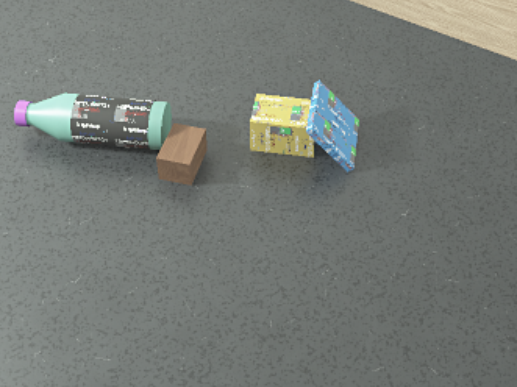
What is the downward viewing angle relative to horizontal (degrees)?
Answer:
49°.
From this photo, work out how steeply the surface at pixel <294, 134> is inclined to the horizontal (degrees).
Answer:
89°.
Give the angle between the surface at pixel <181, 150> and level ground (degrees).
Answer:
0°.
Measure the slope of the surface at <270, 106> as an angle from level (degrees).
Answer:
0°.
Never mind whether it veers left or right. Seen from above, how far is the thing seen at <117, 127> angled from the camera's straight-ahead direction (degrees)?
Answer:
83°.
